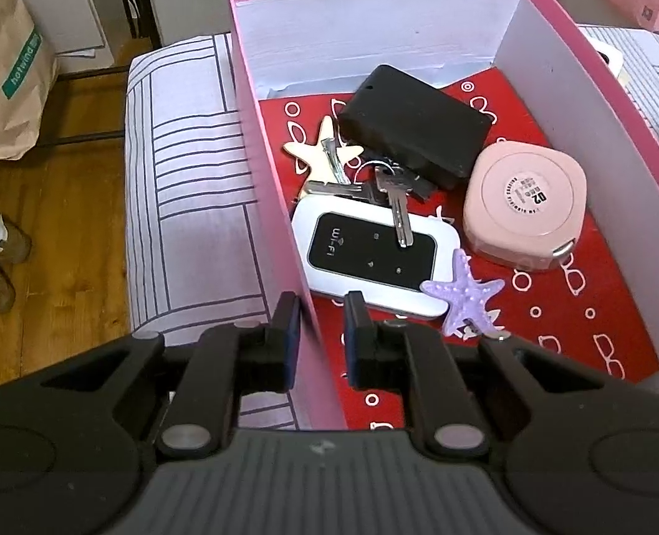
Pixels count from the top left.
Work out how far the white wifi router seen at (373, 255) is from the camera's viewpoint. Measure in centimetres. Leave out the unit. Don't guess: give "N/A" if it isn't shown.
26
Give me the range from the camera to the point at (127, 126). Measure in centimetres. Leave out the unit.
32
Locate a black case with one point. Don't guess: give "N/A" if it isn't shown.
(414, 127)
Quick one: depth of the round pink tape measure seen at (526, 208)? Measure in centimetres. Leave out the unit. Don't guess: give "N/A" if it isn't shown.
25
